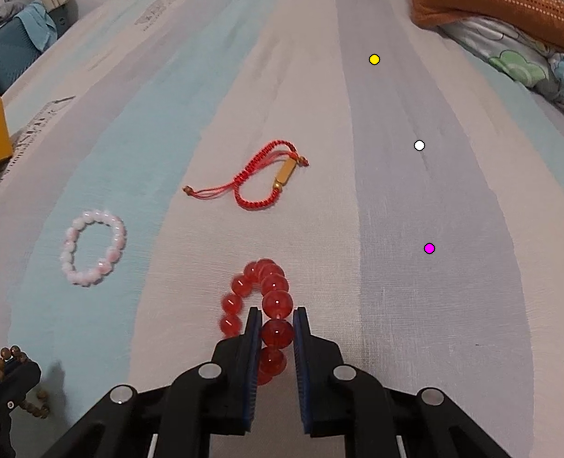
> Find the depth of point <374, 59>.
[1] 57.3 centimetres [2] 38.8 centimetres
[2]
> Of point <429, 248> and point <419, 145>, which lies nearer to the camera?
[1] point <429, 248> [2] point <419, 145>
[1]
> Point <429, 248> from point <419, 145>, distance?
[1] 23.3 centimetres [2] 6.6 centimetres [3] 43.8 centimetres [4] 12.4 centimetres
[4]
